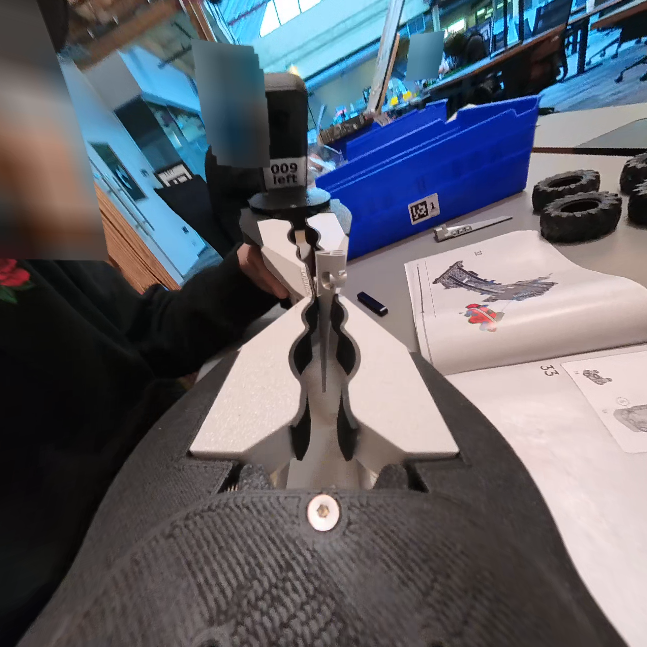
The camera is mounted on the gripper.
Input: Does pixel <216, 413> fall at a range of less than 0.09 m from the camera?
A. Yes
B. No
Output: A. Yes
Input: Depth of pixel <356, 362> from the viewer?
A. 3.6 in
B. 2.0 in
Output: A. 3.6 in
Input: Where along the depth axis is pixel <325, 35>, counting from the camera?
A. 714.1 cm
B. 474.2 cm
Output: B. 474.2 cm
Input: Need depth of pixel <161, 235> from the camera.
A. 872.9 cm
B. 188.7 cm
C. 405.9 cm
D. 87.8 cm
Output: C. 405.9 cm
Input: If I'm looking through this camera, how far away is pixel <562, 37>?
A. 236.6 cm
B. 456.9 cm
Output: A. 236.6 cm
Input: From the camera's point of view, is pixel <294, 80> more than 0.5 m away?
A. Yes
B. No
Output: B. No
